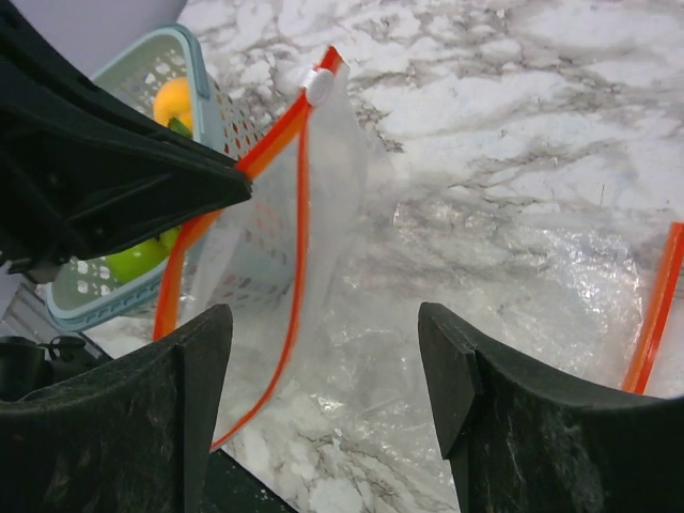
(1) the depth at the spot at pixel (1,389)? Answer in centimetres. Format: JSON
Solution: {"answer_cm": 45.1}
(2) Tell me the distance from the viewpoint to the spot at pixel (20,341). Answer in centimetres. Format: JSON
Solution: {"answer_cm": 48.9}
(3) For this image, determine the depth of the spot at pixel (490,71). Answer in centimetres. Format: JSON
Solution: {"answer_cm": 44.1}
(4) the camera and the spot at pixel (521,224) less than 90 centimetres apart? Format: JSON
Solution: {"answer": true}
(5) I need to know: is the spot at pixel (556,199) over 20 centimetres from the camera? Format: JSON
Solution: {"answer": true}
